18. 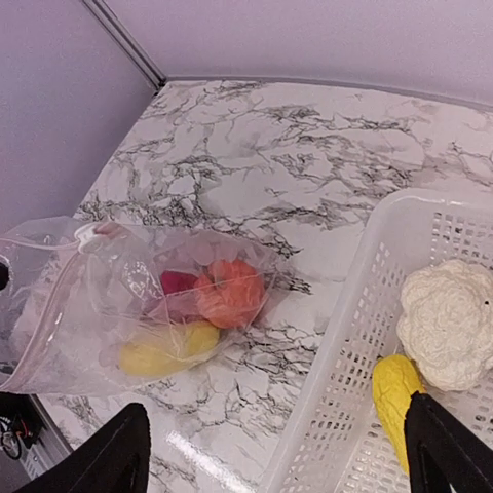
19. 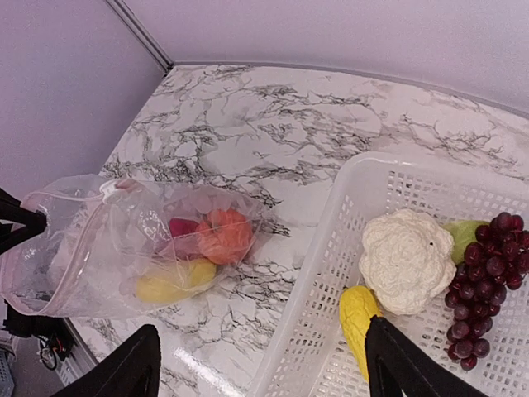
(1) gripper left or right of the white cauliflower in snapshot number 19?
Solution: left
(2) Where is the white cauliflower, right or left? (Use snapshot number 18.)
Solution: right
